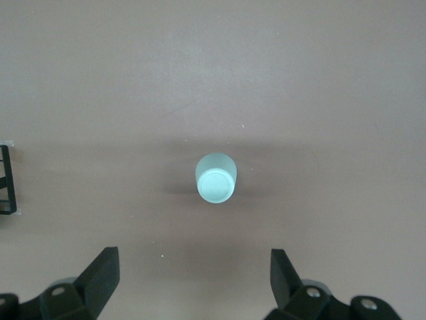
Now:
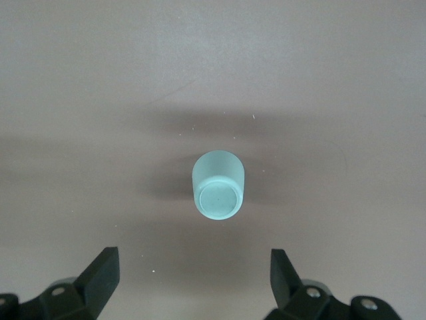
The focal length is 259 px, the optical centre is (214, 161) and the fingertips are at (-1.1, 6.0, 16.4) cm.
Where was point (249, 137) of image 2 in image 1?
[240, 141]
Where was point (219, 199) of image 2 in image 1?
[216, 186]
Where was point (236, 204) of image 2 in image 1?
[229, 190]
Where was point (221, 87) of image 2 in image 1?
[217, 104]
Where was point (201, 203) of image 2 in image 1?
[202, 189]
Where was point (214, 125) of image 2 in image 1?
[212, 132]
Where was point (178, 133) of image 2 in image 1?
[184, 139]
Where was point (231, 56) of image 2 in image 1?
[225, 80]
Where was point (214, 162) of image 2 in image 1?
[213, 159]
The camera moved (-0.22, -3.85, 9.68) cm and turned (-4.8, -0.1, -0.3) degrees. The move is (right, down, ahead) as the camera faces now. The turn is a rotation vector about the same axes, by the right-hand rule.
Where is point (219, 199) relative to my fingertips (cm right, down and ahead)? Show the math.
Match in image 1: (216, 186)
Lens distortion: small
Without the rotation = (216, 186) rotated by (4.8, 0.1, 0.3) degrees = (216, 164)
Disparity in y = 164 - 199 = -35 px
Pixels from centre = 164 - 161 = 3 px
Depth = (focal length * move down - pixels from centre * move ahead) / disparity = (259 * (-3.85) - 3 * 9.68) / (-35) = (-997.15 - 29.04) / (-35) = -1026.19 / (-35) = 29.3 cm
Right of the camera = (x - centre x) * depth / focal length = (219 - 214) * 29.3 / 259 = 0.6 cm
Down from the camera = (y - centre y) * depth / focal length = (199 - 161) * 29.3 / 259 = 4.3 cm
Offset = (right, down, depth) - fingertips = (0.6, 4.3, 29.3) - (-1.1, 6.0, 16.4) = (1.7, -1.7, 12.9) cm
If I closed now, would that point be between the fingertips? no
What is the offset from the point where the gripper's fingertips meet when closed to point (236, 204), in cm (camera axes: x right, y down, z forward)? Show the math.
Match in image 1: (229, 190)
Lens distortion: small
Without the rotation = (229, 190) rotated by (4.8, 0.1, 0.3) degrees = (229, 168)
Disparity in y = 168 - 204 = -36 px
Pixels from centre = 168 - 161 = 7 px
Depth = (focal length * move down - pixels from centre * move ahead) / disparity = (259 * (-3.85) - 7 * 9.68) / (-36) = (-997.15 - 67.76) / (-36) = -1064.91 / (-36) = 29.6 cm
Right of the camera = (x - centre x) * depth / focal length = (236 - 214) * 29.6 / 259 = 2.5 cm
Down from the camera = (y - centre y) * depth / focal length = (204 - 161) * 29.6 / 259 = 4.9 cm
Offset = (right, down, depth) - fingertips = (2.5, 4.9, 29.6) - (-1.1, 6.0, 16.4) = (3.6, -1.1, 13.2) cm
If I closed now, would that point be between the fingertips? no
